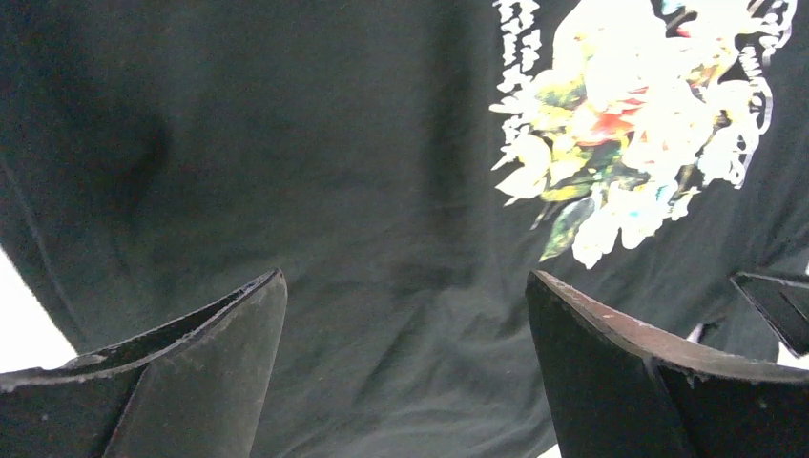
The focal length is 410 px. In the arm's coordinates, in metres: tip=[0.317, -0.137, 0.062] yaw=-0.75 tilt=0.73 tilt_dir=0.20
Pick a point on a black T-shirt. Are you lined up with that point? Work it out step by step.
Black T-shirt: pixel (245, 137)
Spot straight below the gripper: (356, 241)
Offset right in the image: about -0.043 m
Offset up in the image: about 0.049 m
Image right, in the arm's axes = (cos(yaw), sin(yaw)) = (cos(-0.75), sin(-0.75)) = (0.732, -0.682)
Image up, in the arm's axes = (-sin(yaw), cos(yaw)) = (0.682, 0.732)
Move = offset right * image right + offset up * image up = -0.043 * (0.732, -0.682) + 0.049 * (0.682, 0.732) = (0.002, 0.065) m
New position = tip + move = (0.317, -0.137) + (0.002, 0.065) = (0.319, -0.072) m
Length of the move = sqrt(0.002^2 + 0.065^2) = 0.065 m
Lined up (within 0.02 m)? 0.065 >= 0.02, so no
